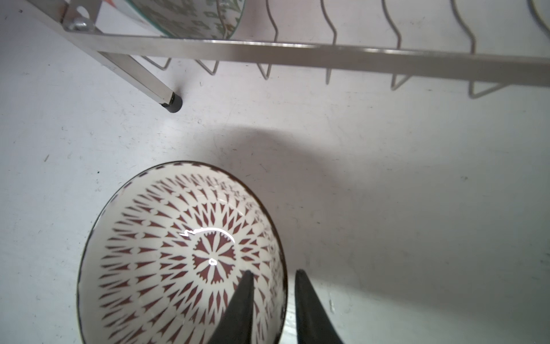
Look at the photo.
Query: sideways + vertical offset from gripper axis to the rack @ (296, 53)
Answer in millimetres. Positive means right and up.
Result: +10, +92
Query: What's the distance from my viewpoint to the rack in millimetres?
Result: 78
